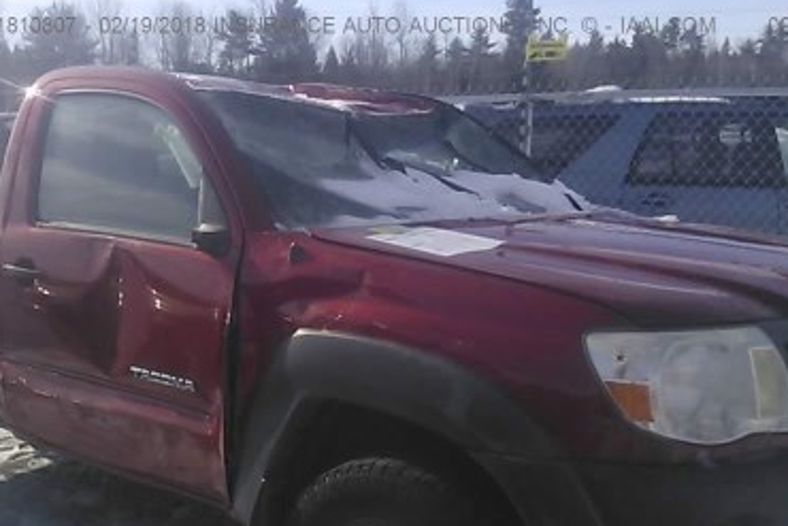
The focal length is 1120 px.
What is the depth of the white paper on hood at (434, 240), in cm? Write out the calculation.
Edge pixels: (375, 232), (491, 250)
Physical span: about 32.9 cm
Span in the image = sqrt((491 - 375)^2 + (250 - 232)^2) = 117 px
Distance = focal length * physical span / span in the image = 1120 * 32.9 / 117 = 314.9 cm
